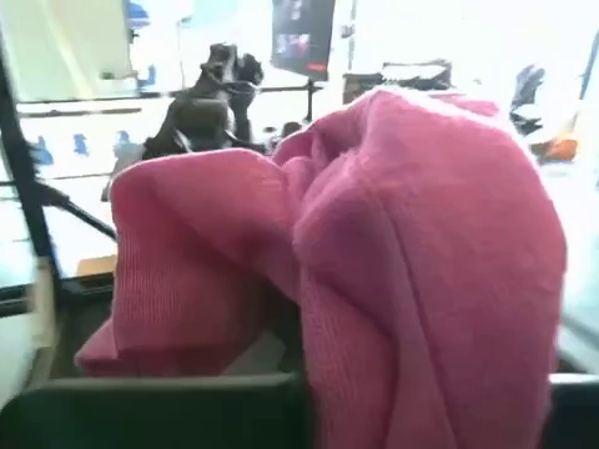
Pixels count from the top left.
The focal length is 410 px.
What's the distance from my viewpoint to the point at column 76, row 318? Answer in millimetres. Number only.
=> 700
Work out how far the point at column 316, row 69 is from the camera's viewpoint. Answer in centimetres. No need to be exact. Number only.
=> 111
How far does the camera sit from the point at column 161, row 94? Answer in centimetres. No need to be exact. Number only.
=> 301
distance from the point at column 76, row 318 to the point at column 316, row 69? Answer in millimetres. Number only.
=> 846
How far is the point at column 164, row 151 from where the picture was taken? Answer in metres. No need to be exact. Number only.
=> 0.43
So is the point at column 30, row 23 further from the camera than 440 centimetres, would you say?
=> No
